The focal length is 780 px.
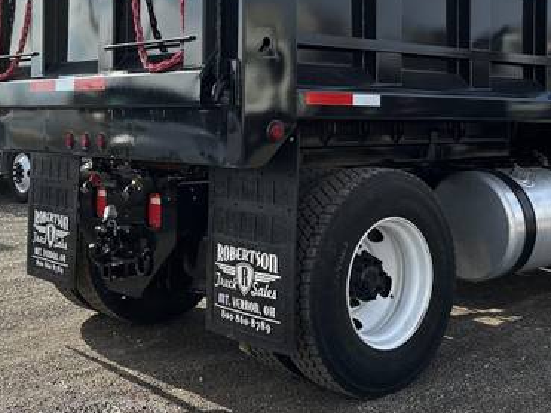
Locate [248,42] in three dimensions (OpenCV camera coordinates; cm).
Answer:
(-12, -74, 351)

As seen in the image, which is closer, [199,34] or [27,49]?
[199,34]

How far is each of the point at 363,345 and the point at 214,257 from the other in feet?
2.87

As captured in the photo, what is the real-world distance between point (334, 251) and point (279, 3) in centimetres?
122

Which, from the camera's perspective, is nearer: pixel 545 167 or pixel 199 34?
pixel 199 34

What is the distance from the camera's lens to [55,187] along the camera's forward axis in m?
4.93

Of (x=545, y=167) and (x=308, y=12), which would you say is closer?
(x=308, y=12)

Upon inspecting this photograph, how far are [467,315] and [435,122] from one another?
5.59 ft

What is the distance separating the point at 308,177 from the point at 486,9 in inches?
68.6

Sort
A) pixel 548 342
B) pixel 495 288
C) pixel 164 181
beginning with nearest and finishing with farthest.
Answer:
pixel 164 181 → pixel 548 342 → pixel 495 288

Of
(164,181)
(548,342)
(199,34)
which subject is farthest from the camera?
(548,342)

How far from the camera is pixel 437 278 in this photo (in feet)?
14.5

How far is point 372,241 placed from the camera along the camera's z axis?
4.34m

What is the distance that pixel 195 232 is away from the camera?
451 cm

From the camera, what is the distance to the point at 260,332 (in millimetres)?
3868

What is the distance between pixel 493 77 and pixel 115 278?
2.67m

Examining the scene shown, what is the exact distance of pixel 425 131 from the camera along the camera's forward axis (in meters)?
4.72

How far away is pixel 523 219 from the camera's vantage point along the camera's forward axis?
5158 millimetres

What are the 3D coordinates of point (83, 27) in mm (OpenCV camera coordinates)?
(-1109, -1039, 4524)

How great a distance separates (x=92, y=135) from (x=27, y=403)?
56.1 inches

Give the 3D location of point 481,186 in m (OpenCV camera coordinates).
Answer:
(1.38, -0.13, 5.19)

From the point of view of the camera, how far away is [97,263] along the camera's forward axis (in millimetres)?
4702

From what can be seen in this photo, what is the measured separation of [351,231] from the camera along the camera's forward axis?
3927 mm
